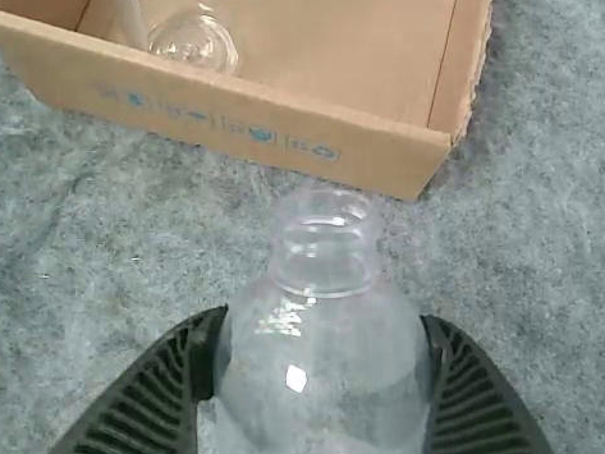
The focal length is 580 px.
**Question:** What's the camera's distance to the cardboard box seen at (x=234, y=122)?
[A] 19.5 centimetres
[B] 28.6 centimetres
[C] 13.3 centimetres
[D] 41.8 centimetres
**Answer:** [A] 19.5 centimetres

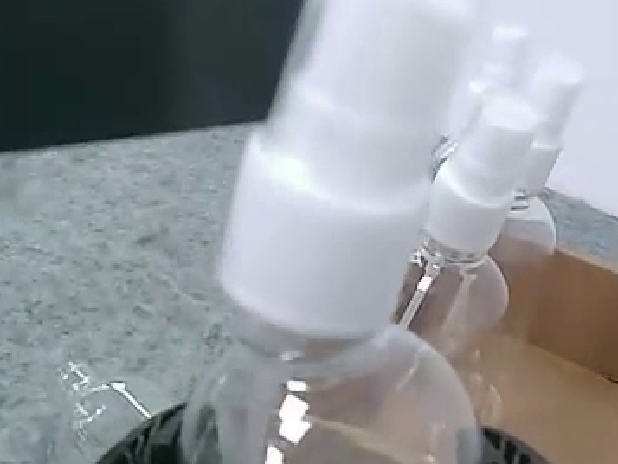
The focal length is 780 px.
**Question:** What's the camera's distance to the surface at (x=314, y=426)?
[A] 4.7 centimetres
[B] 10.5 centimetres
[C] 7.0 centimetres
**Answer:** [B] 10.5 centimetres

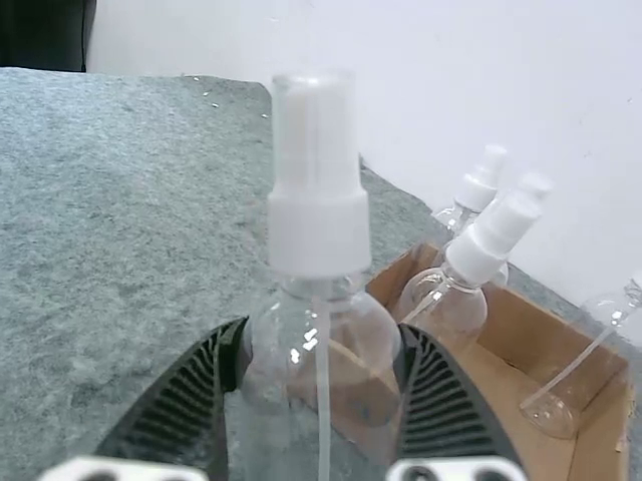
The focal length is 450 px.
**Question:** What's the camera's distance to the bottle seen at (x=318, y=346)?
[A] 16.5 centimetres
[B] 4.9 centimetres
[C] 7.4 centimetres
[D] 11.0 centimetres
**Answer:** [D] 11.0 centimetres

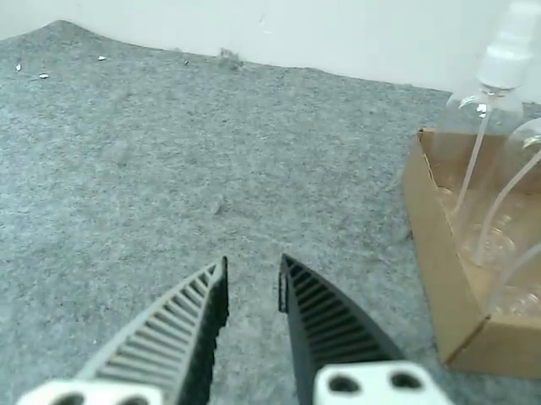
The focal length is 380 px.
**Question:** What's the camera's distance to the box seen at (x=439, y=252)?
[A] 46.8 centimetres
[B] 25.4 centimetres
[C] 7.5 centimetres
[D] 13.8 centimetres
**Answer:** [B] 25.4 centimetres

